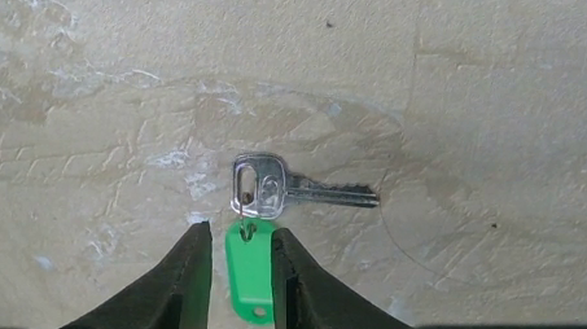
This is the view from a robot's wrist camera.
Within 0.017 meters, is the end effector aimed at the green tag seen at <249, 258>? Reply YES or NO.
NO.

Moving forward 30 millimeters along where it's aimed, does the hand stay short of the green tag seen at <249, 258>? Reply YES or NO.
NO.

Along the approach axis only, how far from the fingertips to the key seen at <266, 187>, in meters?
0.035

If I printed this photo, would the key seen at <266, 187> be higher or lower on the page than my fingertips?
Higher.

